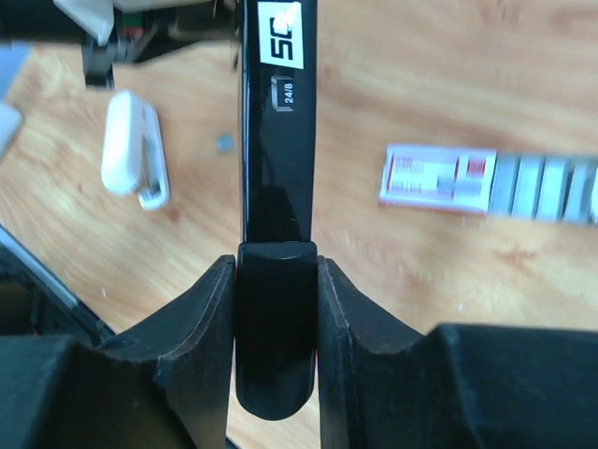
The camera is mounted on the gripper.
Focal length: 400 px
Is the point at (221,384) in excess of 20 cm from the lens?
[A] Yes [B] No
B
